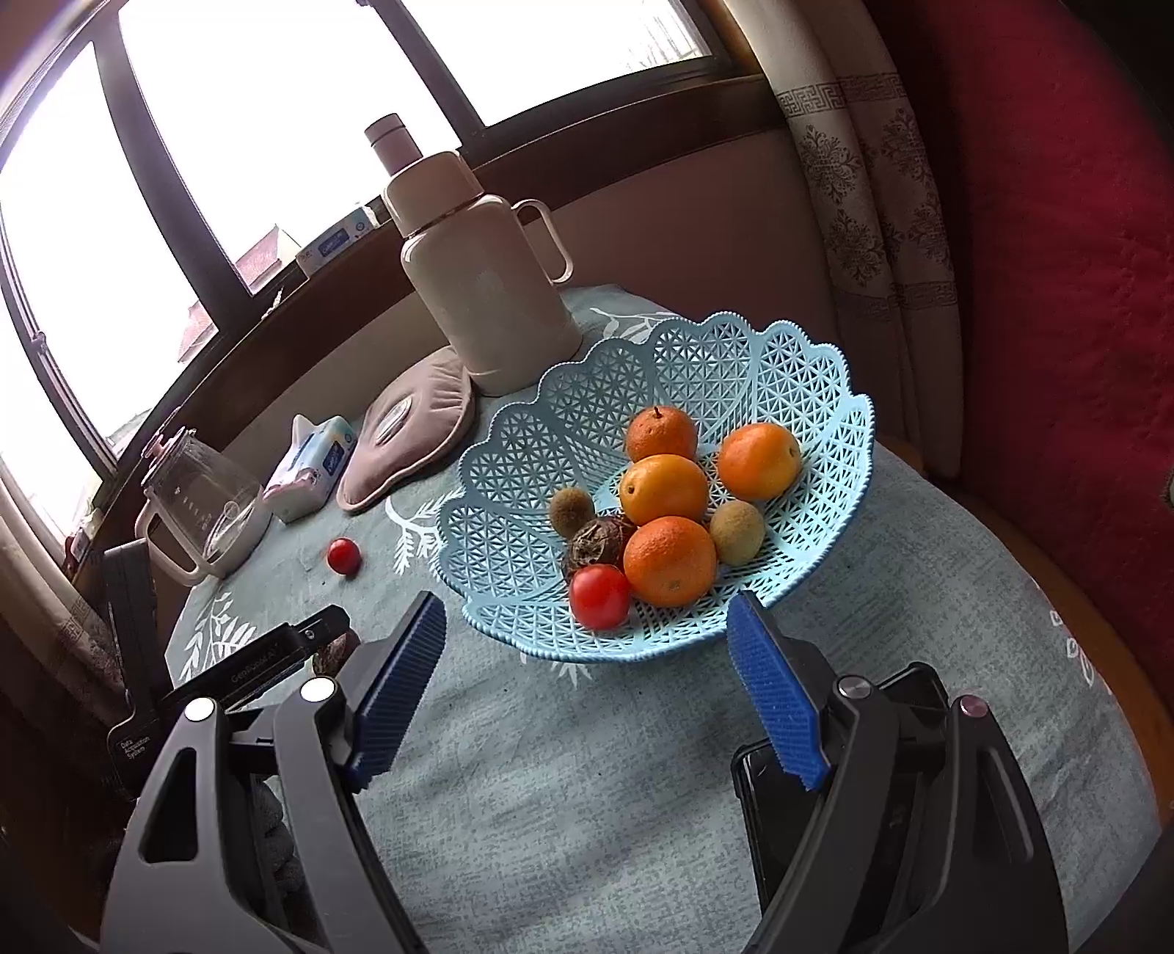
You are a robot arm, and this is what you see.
Q: Someone ordered these by distance from the lens, farthest first: the dark phone, then the small red tomato seen at (601,594). Is that correct or wrong?
A: wrong
Q: Left or right: which direction should I push the dark phone to widen its gap from the photo's centre line?
A: right
Q: If the true camera distance of the small red tomato seen at (601,594) were mistakenly recorded as the distance of the dark phone, would the recorded value for the dark phone be too low or too high?
A: too high
Q: If fog creeps into the image from the bottom edge, which of the dark phone or the small red tomato seen at (601,594) is swallowed first?
A: the dark phone
Q: If a gradient fades the image to black at its bottom edge, which of the dark phone or the dark wrinkled fruit seen at (601,541) would be dimmed more?
A: the dark phone
